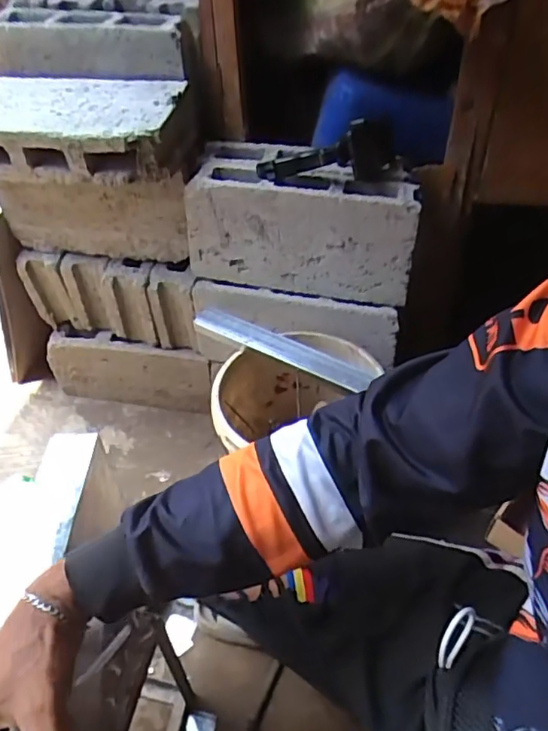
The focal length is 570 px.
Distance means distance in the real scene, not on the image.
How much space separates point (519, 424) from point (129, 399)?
4.021ft

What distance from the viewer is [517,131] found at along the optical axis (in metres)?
1.06

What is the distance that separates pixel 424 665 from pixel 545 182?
100.9 centimetres

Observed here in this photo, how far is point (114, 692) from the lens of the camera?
0.69 m

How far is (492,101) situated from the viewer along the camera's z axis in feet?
3.28

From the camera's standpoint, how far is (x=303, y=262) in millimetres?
1038

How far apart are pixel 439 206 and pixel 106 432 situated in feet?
2.95

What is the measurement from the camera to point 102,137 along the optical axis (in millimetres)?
913

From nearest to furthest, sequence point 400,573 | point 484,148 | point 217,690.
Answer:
point 400,573 → point 217,690 → point 484,148

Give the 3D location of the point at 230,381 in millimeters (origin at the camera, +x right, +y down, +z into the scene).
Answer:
(-79, 29, 1042)

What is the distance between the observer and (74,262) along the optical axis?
1.20 metres

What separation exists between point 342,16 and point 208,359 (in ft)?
2.30

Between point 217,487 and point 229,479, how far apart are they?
1.0cm

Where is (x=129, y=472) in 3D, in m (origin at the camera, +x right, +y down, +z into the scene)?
(-0.316, 0.232, 1.247)

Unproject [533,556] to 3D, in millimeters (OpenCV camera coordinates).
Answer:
(155, 114, 343)

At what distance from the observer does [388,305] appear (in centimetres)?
105.1

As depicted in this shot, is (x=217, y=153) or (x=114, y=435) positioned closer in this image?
(x=217, y=153)

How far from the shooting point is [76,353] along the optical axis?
132.7 cm

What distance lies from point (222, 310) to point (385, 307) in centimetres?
30.6

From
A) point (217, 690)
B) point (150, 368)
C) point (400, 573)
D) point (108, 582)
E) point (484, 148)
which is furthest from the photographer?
point (150, 368)

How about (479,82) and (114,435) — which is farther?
(114,435)

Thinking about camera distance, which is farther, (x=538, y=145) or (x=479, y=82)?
(x=538, y=145)

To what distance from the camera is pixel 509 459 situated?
0.33 meters
